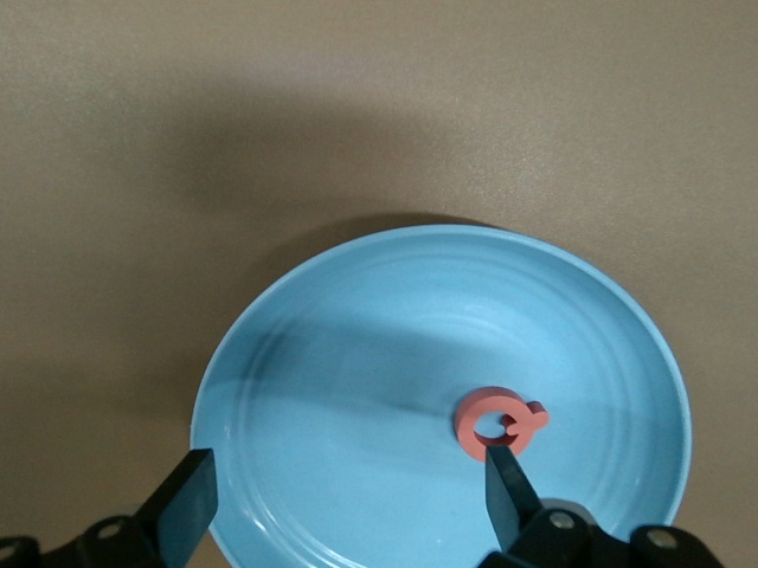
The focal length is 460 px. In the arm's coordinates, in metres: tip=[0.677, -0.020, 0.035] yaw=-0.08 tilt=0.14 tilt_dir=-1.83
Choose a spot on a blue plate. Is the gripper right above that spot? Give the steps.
Blue plate: pixel (355, 355)
Spot straight below the gripper: (357, 405)
Gap right in the image ~ 0.000 m
Gap up in the image ~ 0.024 m
Image right, in the arm's axes = (cos(yaw), sin(yaw)) = (cos(-0.08), sin(-0.08)) = (0.997, -0.080)
Image up, in the arm's axes = (-sin(yaw), cos(yaw)) = (0.080, 0.997)
Move = gap right * image right + gap up * image up = 0.000 * (0.997, -0.080) + 0.024 * (0.080, 0.997) = (0.002, 0.024) m
Goal = tip + move = (0.677, -0.020) + (0.002, 0.024) = (0.679, 0.004) m
Distance to move = sqrt(0.002**2 + 0.024**2) = 0.024 m
Lined up (within 0.02 m)? 0.024 >= 0.02, so no
